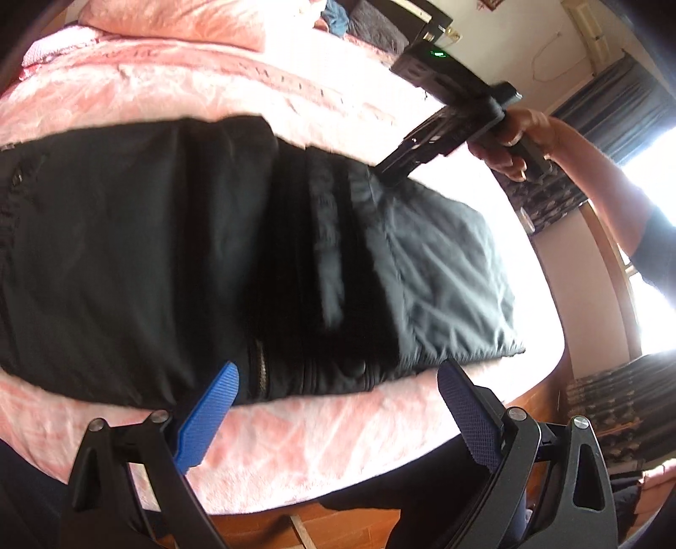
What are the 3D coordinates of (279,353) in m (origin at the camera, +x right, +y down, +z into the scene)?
(-0.036, 0.041, 0.155)

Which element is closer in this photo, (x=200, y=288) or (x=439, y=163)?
(x=200, y=288)

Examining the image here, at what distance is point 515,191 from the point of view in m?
1.991

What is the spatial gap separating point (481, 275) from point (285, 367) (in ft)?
0.790

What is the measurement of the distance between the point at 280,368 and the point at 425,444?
0.154 meters

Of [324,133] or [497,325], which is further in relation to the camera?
[324,133]

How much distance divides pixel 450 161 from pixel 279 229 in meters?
0.544

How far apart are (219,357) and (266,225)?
0.098 metres

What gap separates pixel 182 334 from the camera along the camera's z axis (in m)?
0.128

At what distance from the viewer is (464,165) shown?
1.949 feet

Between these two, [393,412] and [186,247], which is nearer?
[186,247]

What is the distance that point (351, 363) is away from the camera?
0.579 ft

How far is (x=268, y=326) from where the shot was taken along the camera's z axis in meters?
0.157

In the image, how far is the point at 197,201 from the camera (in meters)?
0.153

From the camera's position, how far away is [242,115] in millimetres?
192

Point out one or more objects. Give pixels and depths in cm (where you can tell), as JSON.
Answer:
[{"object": "fluffy pink blanket", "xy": [295, 443], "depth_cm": 15.2}, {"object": "wooden floor", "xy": [359, 526]}, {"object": "matching pillow", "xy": [177, 21]}, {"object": "curtained window", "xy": [659, 165]}]

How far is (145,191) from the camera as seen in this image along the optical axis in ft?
0.435

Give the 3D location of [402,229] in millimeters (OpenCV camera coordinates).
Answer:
(60, -53, 227)
